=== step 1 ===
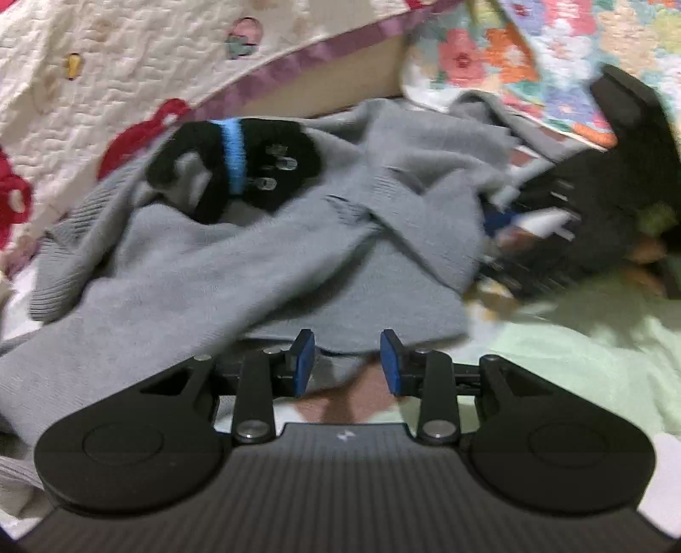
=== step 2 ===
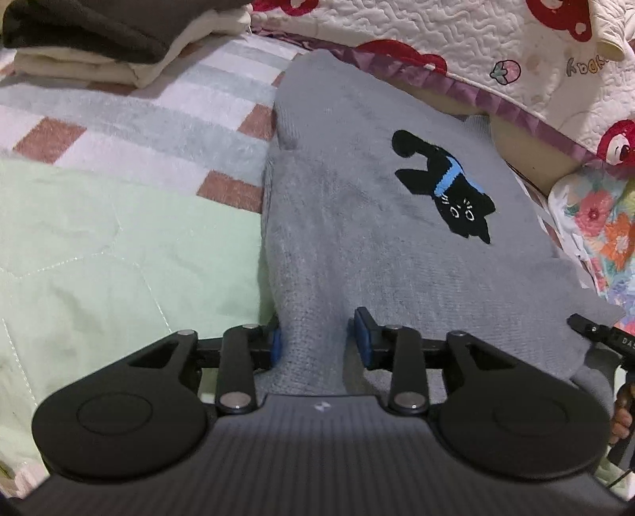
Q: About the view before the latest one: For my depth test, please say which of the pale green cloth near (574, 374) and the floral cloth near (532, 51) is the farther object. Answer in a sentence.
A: Seen from the camera, of the pale green cloth near (574, 374) and the floral cloth near (532, 51) the further one is the floral cloth.
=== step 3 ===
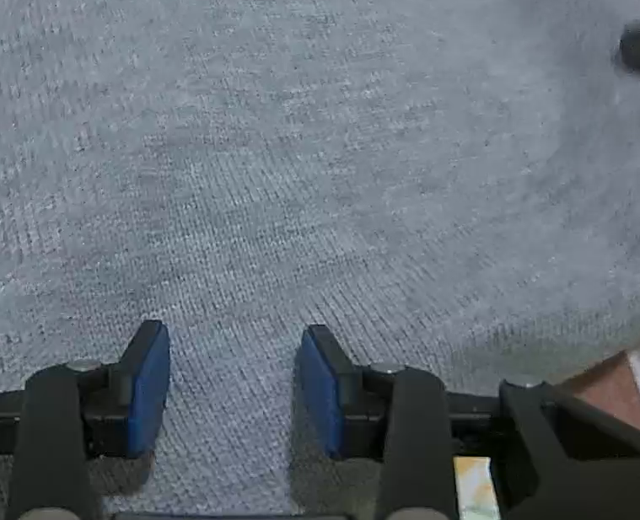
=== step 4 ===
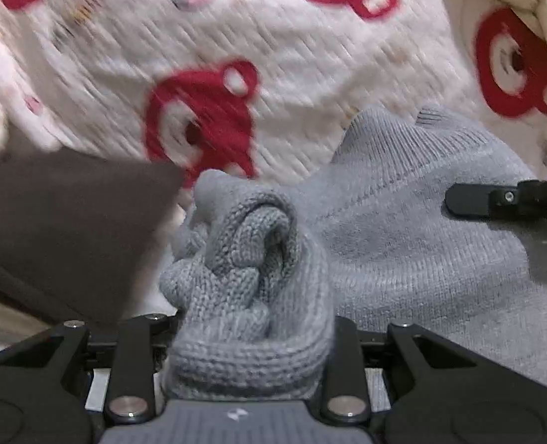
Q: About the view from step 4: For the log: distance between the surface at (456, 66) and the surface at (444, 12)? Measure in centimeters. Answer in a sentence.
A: Between the surface at (456, 66) and the surface at (444, 12), the distance is 9.9 cm.
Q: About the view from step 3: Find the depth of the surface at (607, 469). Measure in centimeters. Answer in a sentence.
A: Relative to the camera, the surface at (607, 469) sits at a depth of 7.5 cm.
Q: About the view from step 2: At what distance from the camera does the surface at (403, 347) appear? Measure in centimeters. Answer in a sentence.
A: The surface at (403, 347) appears at a camera distance of 8.9 cm.
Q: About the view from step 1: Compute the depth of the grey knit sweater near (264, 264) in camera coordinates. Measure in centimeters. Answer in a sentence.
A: The grey knit sweater near (264, 264) sits 22.7 cm from the camera.
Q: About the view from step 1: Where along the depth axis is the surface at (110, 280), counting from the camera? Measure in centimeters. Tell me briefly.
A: The depth of the surface at (110, 280) is 23.7 cm.
